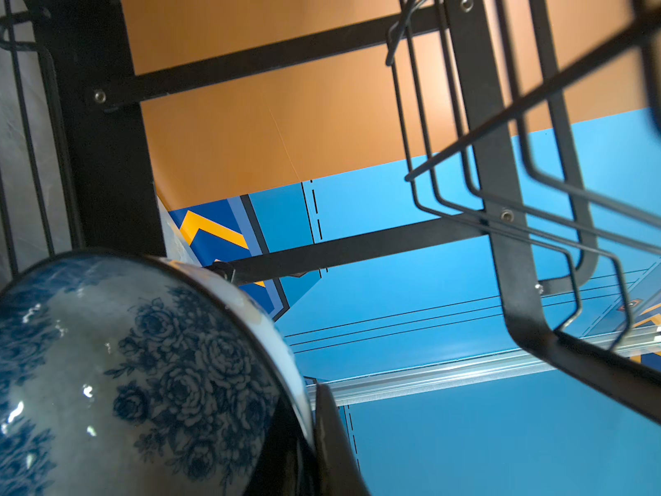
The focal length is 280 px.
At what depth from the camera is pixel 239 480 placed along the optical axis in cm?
11.3

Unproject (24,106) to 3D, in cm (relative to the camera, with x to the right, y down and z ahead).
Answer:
(-14.3, -6.2, 11.6)

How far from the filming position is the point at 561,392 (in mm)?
719

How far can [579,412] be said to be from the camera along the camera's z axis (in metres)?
0.693

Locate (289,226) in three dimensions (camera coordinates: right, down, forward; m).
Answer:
(-0.055, -0.027, 0.362)

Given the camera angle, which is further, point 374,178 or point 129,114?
point 374,178

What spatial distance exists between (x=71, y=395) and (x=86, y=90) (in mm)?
136

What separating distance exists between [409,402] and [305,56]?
77.0cm

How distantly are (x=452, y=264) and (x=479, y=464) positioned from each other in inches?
18.01

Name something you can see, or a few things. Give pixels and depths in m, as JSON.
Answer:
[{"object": "white-and-blue floral glazed round bowl", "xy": [125, 377], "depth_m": 0.112}]

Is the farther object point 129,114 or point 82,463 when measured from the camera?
point 129,114

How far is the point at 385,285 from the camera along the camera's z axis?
48.8cm

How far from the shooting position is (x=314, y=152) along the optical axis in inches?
11.65

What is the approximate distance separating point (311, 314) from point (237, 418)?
0.398 metres

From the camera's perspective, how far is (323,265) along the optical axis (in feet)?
0.453

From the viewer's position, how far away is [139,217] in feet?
0.448

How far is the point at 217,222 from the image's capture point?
0.337 metres

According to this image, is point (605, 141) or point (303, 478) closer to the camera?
point (303, 478)
